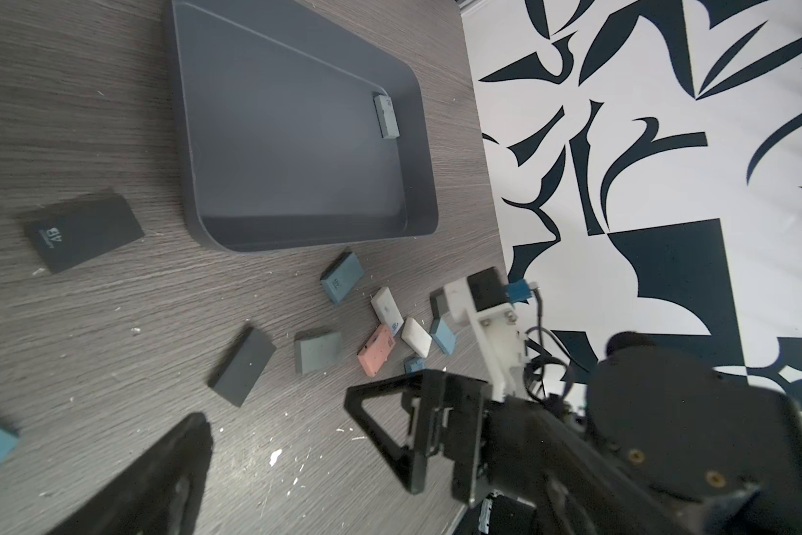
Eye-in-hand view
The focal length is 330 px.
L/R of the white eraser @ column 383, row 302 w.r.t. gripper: right
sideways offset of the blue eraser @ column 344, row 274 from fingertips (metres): left: 0.015
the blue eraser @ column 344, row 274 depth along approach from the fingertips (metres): 0.204
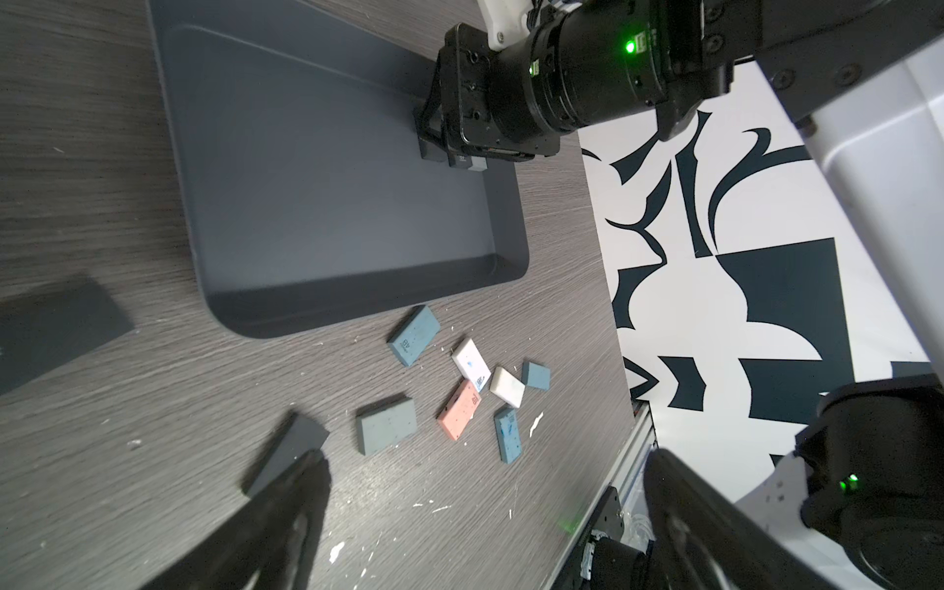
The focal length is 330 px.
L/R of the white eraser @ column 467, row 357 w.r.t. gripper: left
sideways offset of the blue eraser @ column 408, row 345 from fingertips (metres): left: 0.059
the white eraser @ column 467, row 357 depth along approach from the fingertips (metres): 0.192
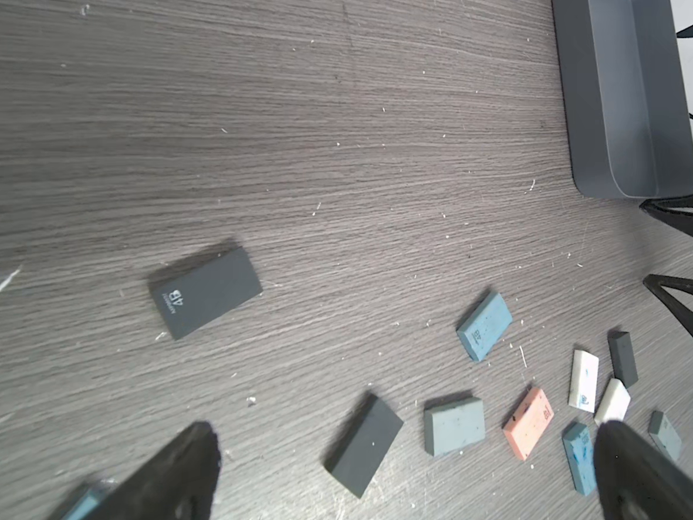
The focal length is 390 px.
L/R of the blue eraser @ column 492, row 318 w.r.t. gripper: right
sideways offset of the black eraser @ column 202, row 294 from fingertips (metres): left: 0.095
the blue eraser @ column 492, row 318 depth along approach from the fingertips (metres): 0.168
